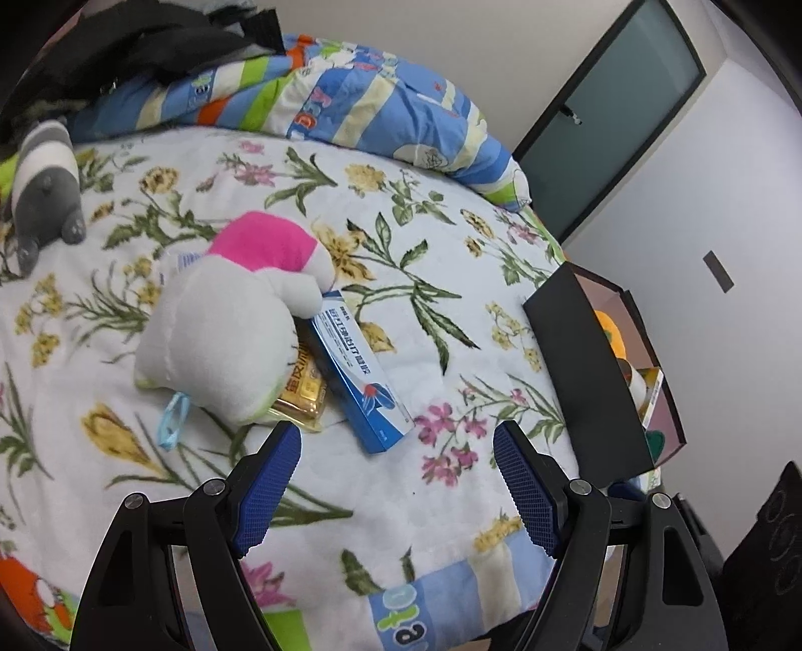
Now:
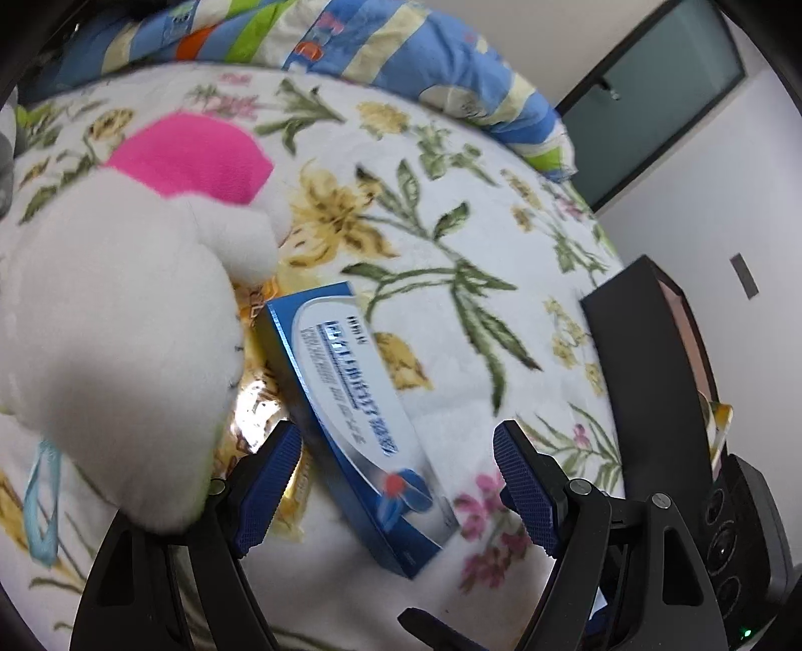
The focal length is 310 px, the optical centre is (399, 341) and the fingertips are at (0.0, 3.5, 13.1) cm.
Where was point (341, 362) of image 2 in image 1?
[338, 328]
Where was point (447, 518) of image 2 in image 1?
[405, 416]
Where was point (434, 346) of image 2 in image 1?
[399, 330]
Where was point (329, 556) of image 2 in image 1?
[336, 443]
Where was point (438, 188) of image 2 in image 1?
[405, 231]
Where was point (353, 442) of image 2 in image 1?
[346, 365]
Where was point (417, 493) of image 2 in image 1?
[385, 398]
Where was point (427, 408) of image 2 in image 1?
[394, 364]
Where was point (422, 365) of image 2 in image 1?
[391, 340]
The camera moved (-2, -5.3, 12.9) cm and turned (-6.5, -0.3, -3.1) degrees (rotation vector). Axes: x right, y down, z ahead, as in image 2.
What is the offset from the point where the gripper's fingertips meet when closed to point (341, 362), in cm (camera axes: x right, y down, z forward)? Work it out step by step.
Match in image 1: (338, 328)
Lens distortion: small
Corrected for the turn = (338, 328) rotated by (6.5, 0.3, 3.1) degrees = (341, 289)
Shift in y = 289 − 362 = -73 px
Pixels from centre = 289 − 341 = -52 px
Depth = (focal length × move down − pixels from centre × move ahead) / shift = (310 × (-5.3) − (-52) × 12.9) / (-73) = (-1643 − (-670.8)) / (-73) = -972.2 / (-73) = 13.3 cm
Right of the camera = (x − centre x) × depth / focal length = (341 − 399) × 13.3 / 310 = -2.5 cm
Down from the camera = (y − centre y) × depth / focal length = (362 − 341) × 13.3 / 310 = 0.9 cm
Offset = (right, down, depth) − fingertips = (-2.5, 0.9, 13.3) − (0.0, 3.5, 13.1) = (-2.5, -2.6, 0.2) cm
Between the fingers? no
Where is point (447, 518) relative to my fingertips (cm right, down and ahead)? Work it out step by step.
Match in image 1: (405, 416)
Lens distortion: too large to triangulate
Depth by eye ≈ 13.4 cm
Right of the camera ≈ 2.4 cm
Down from the camera ≈ 8.8 cm
Offset = (right, down, depth) − fingertips = (2.4, 8.8, 13.4) − (0.0, 3.5, 13.1) = (2.4, 5.3, 0.3) cm
Between the fingers? no
